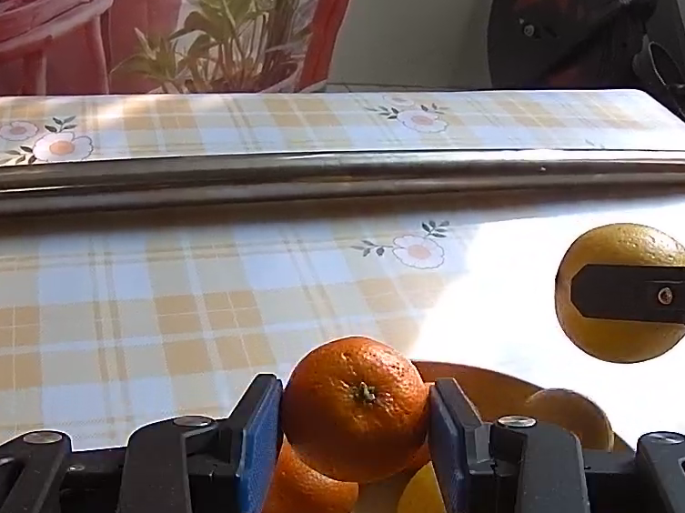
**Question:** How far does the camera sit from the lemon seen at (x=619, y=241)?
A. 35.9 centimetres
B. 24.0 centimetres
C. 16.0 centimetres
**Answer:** B

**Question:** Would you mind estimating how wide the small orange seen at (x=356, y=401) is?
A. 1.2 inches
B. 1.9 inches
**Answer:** A

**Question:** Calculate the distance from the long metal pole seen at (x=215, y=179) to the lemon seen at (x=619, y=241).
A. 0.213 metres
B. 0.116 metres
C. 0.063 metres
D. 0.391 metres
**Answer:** A

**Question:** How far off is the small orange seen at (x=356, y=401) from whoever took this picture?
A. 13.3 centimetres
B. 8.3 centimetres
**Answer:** A

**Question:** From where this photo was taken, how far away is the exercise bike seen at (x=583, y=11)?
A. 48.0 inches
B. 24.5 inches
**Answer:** A

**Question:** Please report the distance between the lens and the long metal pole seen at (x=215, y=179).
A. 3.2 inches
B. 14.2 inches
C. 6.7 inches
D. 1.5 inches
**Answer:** B

